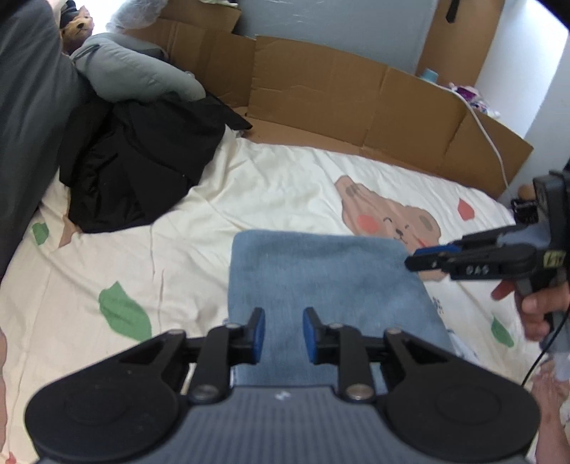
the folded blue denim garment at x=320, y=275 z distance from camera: 0.262 m.
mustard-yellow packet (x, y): Mustard-yellow packet not found.
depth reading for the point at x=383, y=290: 0.277 m.
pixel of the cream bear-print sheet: x=249, y=199
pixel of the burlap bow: No burlap bow visible.
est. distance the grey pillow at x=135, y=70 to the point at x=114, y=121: 0.087 m.
